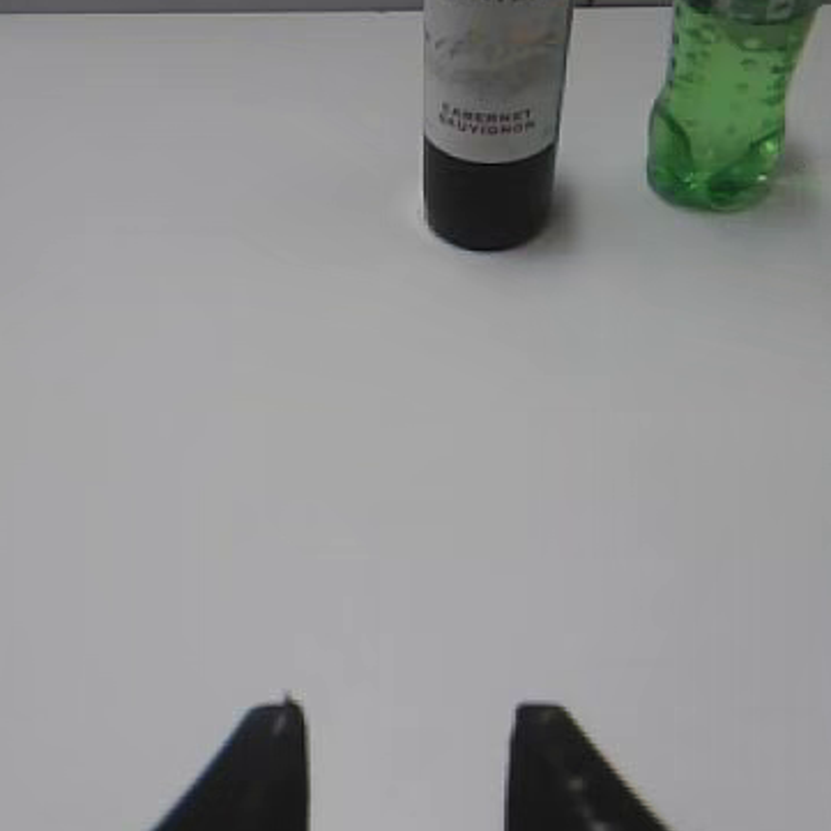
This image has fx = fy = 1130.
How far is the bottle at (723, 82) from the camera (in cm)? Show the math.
Physical size ~ 5.6 cm
Edge pixels: (669, 72), (786, 94)
Apparent size = sqrt((786 - 669)**2 + (94 - 72)**2) = 119 px
Distance = focal length * physical size / apparent size = 1130 * 5.6 / 119 = 53.2 cm
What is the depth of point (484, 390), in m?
0.499
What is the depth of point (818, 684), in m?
0.397
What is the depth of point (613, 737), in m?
0.387
